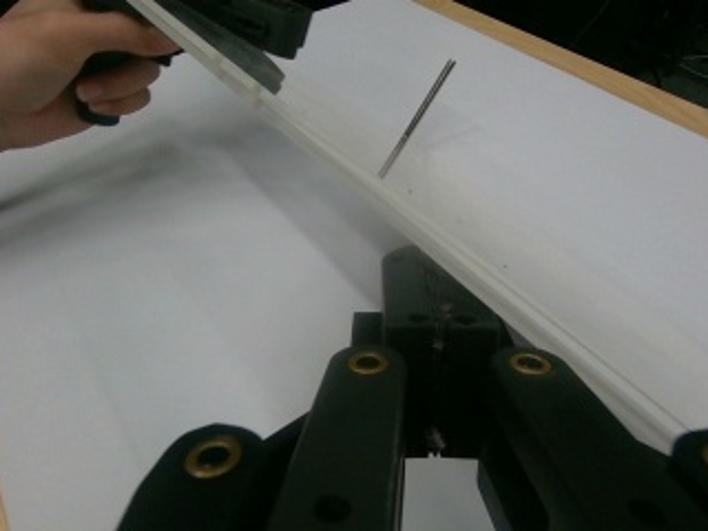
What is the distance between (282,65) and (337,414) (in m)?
0.467

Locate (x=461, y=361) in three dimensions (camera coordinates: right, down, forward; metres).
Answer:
(0.018, 0.016, 0.080)

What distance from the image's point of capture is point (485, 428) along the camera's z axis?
79 mm

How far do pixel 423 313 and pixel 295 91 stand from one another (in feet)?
1.300

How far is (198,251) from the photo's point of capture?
0.313 meters

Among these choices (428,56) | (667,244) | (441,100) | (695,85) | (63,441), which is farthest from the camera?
(695,85)

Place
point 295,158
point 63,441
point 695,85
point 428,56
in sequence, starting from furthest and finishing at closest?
point 695,85, point 428,56, point 295,158, point 63,441

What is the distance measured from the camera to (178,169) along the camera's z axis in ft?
1.214

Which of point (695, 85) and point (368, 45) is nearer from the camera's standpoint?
point (368, 45)

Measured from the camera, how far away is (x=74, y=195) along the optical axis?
1.162 ft

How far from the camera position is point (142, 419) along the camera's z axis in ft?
0.786

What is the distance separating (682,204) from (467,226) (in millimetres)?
152

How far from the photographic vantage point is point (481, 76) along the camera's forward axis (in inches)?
17.48

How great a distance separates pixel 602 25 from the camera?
132.2cm

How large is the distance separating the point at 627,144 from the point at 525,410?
37.6 cm

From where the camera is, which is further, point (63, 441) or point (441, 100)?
point (441, 100)

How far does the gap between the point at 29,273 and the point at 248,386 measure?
17.0cm

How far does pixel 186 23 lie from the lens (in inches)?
9.49

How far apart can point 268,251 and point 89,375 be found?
4.73 inches

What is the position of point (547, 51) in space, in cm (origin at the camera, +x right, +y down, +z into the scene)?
(20.8, -22.9, 50.5)

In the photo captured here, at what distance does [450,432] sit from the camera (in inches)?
3.25

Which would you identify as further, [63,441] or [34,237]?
[34,237]

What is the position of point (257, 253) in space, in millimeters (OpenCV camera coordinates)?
(-61, -8, 308)
